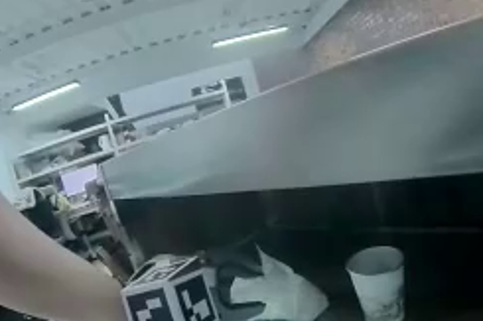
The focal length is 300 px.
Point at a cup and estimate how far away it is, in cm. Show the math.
Location: (377, 284)
Opposite edges: (353, 287), (405, 287)
Span in the image = 405 − 353 = 52 px
True span ≈ 6.1 cm
Depth = focal length × true span ÷ span in the image = 300 × 6.1 ÷ 52 = 35.2 cm
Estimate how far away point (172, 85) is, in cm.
410.6
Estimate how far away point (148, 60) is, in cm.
386.6
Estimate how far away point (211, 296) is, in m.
0.305
